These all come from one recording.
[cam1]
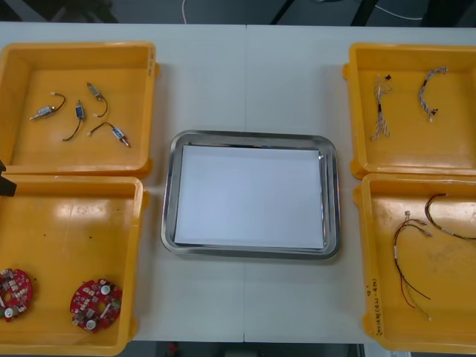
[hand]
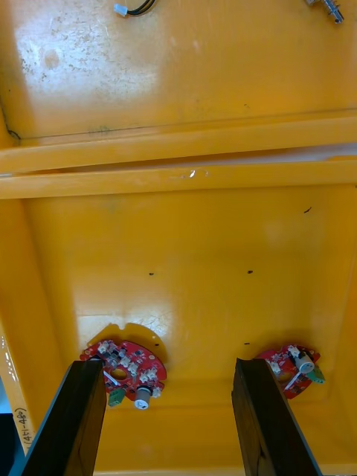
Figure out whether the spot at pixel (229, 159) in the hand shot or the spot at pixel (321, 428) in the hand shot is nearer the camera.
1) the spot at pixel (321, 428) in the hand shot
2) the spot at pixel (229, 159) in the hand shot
2
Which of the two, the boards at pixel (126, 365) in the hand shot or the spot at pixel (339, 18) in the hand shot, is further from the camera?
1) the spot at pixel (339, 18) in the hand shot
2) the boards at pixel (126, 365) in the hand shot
2
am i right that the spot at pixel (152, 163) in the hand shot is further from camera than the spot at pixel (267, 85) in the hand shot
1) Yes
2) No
2
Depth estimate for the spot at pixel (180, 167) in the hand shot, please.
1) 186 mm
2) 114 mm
1
